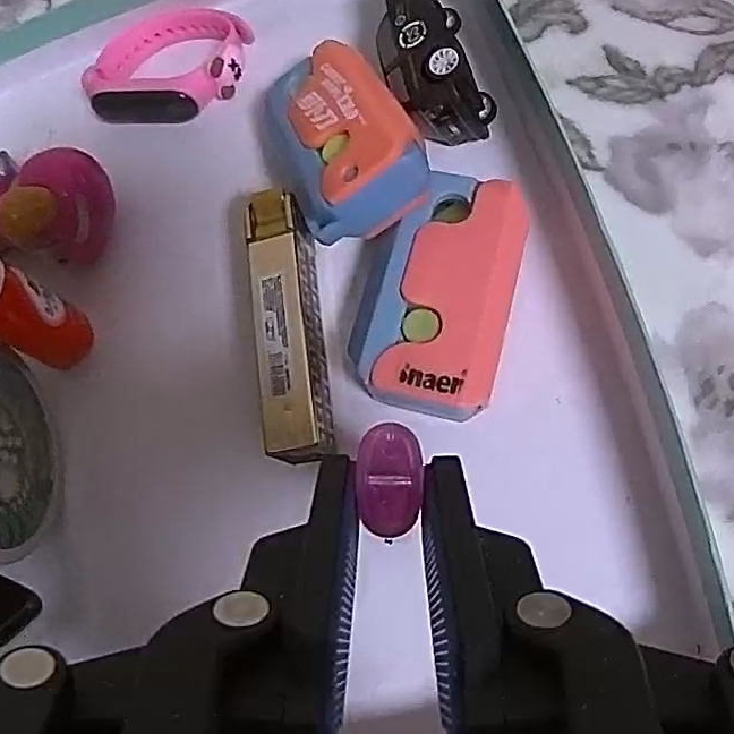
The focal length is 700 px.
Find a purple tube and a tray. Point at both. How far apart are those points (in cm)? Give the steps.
Purple tube: pixel (390, 462), depth ≈ 11.9 cm
Tray: pixel (572, 462), depth ≈ 19.0 cm
Difference across the image ≈ 5.6 cm
Depth difference = 19.0 − 11.9 = 7.1 cm
Distance = √(difference across the image² + depth difference²) = √(5.6² + 7.1²) = 9.0 cm
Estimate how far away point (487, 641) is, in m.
0.07
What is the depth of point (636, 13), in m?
0.25
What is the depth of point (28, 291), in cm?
19.1
